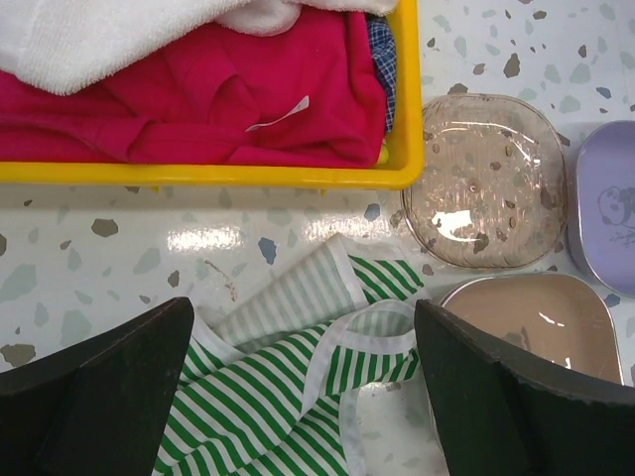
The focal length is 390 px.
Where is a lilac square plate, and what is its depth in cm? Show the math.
Location: (608, 213)
Endpoints: (601, 126), (601, 282)
Apparent span = 282 - 126 = 156 px
True span ~ 12.9 cm
Depth = focal length * true span / apparent span = 390 * 12.9 / 156 = 32.2 cm
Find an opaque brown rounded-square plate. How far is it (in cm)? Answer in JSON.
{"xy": [541, 316], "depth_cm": 30.6}
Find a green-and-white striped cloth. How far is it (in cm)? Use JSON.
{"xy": [287, 398], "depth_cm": 24.6}
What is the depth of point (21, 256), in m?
0.280
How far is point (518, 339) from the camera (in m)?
0.305
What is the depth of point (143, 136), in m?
0.234
